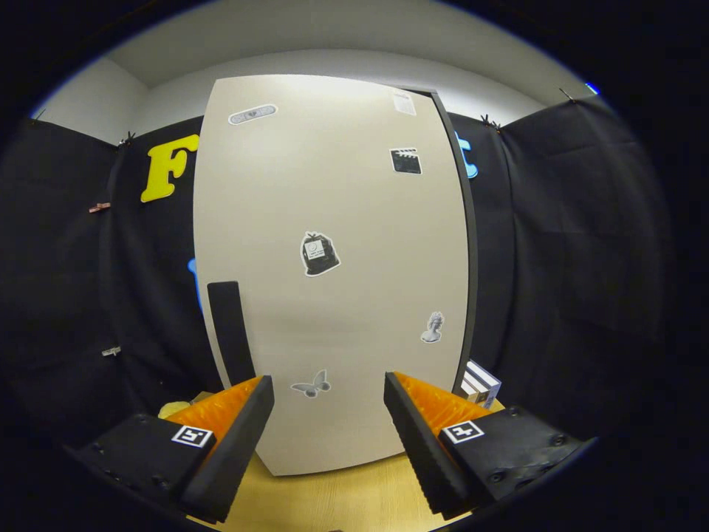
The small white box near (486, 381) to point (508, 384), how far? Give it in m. 0.645 m.
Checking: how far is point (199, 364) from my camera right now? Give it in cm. 67.4 cm.
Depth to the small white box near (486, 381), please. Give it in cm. 45.4 cm.
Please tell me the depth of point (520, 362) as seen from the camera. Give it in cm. 80.9 cm.
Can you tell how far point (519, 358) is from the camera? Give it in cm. 81.6 cm.
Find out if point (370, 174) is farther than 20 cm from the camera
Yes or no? Yes.
